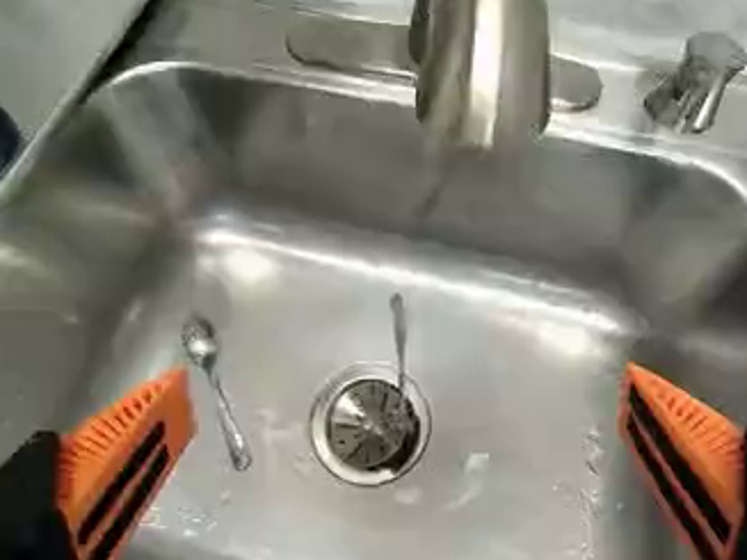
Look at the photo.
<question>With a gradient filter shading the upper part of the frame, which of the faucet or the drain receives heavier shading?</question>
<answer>the faucet</answer>
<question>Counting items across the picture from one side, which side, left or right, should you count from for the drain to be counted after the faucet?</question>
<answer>right</answer>
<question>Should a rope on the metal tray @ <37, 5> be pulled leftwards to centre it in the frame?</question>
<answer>no</answer>
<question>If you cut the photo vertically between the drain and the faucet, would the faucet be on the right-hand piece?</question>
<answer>yes</answer>
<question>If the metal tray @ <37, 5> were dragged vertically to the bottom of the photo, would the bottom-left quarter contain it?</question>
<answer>yes</answer>
